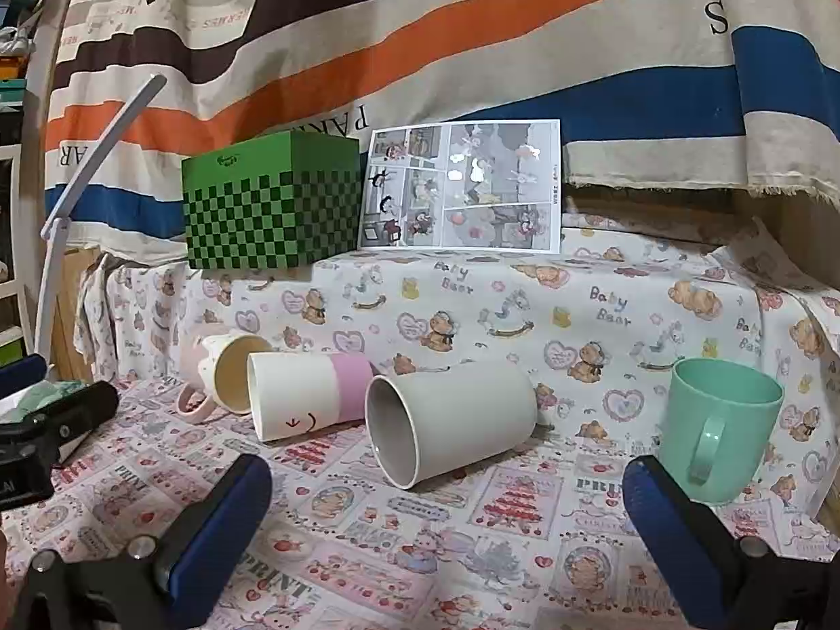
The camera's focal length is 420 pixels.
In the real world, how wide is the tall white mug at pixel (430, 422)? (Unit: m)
0.069 metres
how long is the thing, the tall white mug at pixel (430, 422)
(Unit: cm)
13.4 centimetres
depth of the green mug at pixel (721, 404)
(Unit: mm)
217 millimetres
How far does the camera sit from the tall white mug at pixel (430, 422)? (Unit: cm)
26.4 centimetres
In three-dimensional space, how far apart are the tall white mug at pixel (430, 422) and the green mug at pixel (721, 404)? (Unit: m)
0.187 metres
